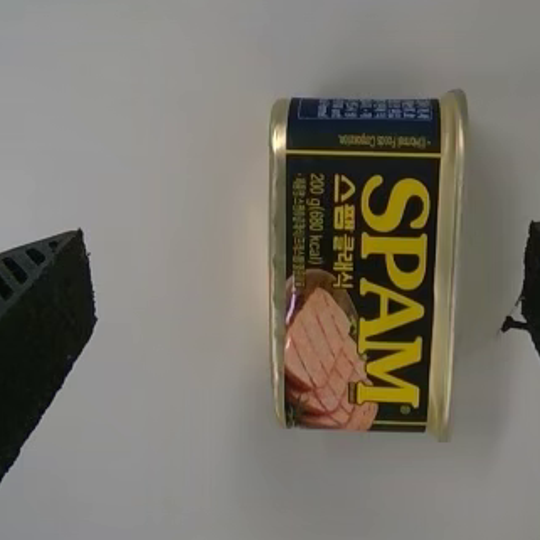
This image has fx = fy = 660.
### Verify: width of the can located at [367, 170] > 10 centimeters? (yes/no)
No.

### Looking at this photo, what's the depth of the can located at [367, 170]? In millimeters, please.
171 millimeters.

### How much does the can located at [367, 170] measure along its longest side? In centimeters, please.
9.1 centimeters.

